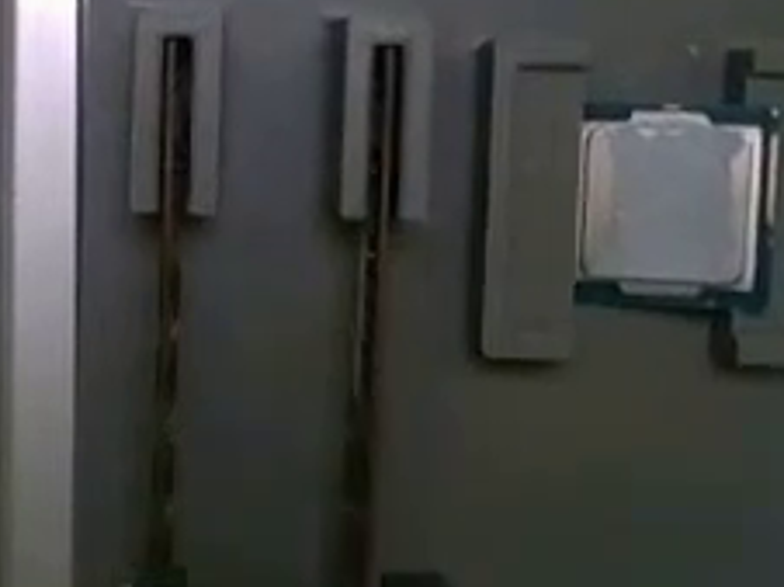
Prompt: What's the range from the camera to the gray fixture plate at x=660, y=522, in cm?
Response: I'd estimate 26.0 cm.

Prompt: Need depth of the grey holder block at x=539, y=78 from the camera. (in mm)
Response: Roughly 246 mm from the viewpoint.

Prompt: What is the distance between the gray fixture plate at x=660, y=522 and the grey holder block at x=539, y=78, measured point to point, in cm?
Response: Approximately 8.9 cm.

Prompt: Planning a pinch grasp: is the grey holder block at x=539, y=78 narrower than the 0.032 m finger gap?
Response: Yes

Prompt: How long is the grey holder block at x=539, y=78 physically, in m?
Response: That's around 0.058 m.

